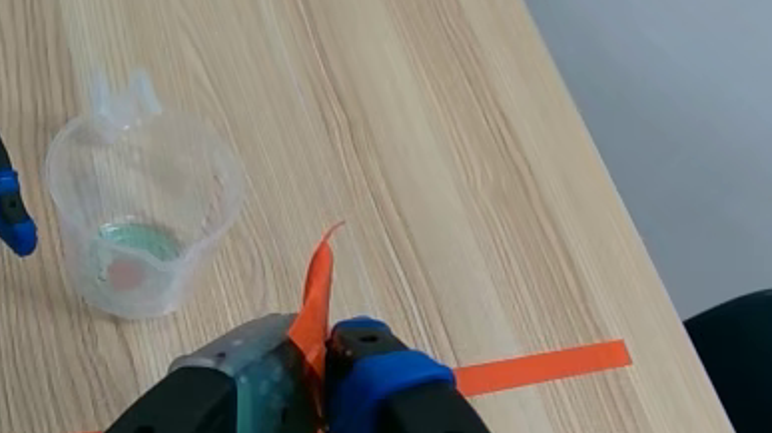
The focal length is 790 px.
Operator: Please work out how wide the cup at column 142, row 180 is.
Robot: ~9.4 centimeters
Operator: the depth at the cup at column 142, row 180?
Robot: ~48.1 centimeters
